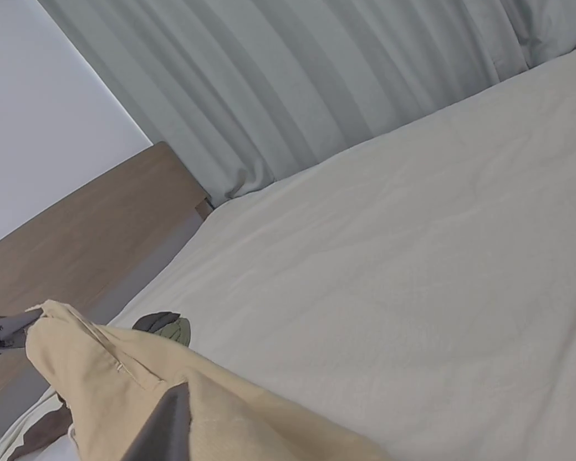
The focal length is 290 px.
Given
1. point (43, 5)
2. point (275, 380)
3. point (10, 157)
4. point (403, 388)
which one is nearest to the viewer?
point (403, 388)

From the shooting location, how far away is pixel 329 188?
897 millimetres

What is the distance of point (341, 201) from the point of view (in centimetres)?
76.7

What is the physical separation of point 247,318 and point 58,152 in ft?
3.71

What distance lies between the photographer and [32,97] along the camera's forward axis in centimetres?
89.4

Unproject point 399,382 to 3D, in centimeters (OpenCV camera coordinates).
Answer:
(12.5, 15.4, 28.7)

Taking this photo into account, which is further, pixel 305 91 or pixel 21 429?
pixel 305 91

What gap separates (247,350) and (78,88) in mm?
1497

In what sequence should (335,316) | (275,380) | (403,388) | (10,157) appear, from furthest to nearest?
1. (10,157)
2. (335,316)
3. (275,380)
4. (403,388)

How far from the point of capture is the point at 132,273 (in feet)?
3.43

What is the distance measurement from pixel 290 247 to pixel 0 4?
1.95 metres

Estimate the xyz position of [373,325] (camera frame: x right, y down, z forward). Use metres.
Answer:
(0.116, 0.120, 0.375)

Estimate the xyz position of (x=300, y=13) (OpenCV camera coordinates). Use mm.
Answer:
(92, -766, 913)

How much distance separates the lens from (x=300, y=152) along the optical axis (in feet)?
4.13

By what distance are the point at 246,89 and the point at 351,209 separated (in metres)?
0.78

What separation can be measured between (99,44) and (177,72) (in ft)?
1.57

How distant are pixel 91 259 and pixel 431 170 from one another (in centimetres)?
111.3

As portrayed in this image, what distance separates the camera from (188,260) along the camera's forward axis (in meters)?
1.01

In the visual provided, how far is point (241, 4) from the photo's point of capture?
3.072 ft

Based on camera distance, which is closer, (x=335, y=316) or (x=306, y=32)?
(x=335, y=316)

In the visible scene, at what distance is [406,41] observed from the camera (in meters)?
0.90

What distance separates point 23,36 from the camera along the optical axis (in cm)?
88.0
